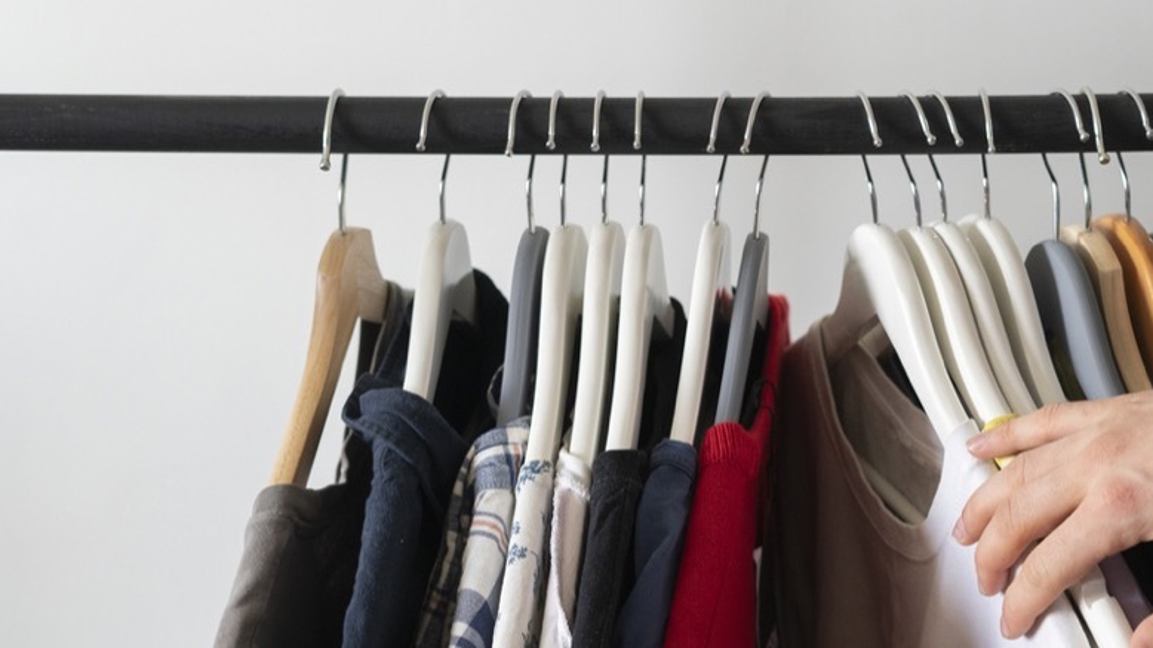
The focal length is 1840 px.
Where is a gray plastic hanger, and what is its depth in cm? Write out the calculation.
Location: (520, 294)
Endpoints: (513, 418), (528, 95)
Apparent size = √((528 - 513)² + (418 - 95)²) = 323 px
Actual size ≈ 16.0 cm
Distance = focal length · actual size / apparent size = 1840 · 16.0 / 323 = 91.1 cm
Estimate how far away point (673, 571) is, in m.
0.835
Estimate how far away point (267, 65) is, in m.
1.244
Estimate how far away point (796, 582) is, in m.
1.071
